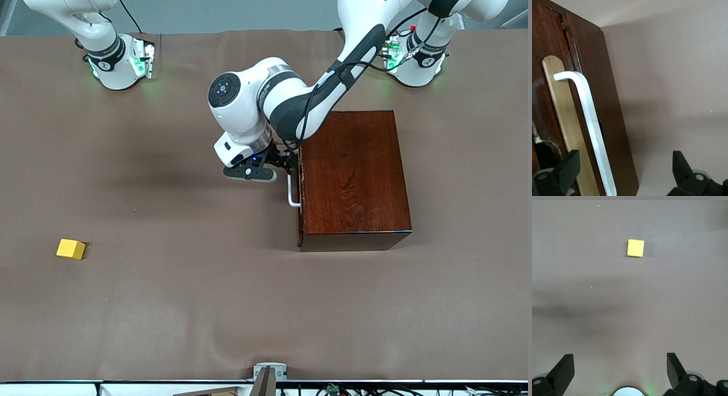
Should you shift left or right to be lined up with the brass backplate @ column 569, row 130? Going by the photo, left.
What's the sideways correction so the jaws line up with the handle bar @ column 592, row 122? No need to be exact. 0.04 m left.
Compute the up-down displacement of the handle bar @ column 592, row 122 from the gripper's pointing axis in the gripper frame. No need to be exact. Target offset 0.04 m up.
